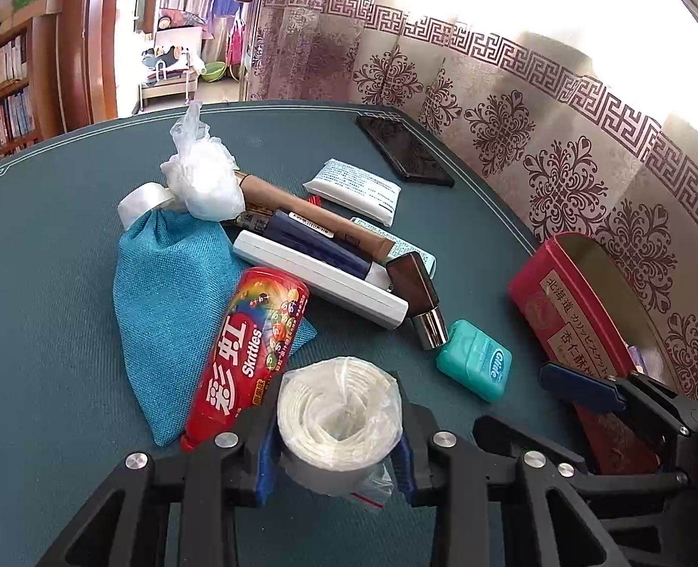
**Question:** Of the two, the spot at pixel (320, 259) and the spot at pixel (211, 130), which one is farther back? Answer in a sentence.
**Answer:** Between the spot at pixel (320, 259) and the spot at pixel (211, 130), the object deeper in the scene is the spot at pixel (211, 130).

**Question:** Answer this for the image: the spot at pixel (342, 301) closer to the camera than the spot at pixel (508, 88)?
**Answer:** Yes

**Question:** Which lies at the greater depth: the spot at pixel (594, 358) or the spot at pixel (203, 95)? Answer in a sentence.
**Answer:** Measured from the camera, the farther of the spot at pixel (594, 358) and the spot at pixel (203, 95) is the spot at pixel (203, 95).

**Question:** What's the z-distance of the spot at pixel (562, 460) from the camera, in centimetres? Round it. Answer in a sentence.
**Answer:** The distance from the camera to the spot at pixel (562, 460) is 8 cm.

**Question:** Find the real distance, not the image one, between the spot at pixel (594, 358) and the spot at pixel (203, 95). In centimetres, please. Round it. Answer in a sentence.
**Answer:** The straight-line distance between the spot at pixel (594, 358) and the spot at pixel (203, 95) is 369 cm.

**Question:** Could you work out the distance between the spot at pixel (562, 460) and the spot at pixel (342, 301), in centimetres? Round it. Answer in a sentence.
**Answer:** The spot at pixel (342, 301) lies at a distance from the spot at pixel (562, 460) of about 13 cm.

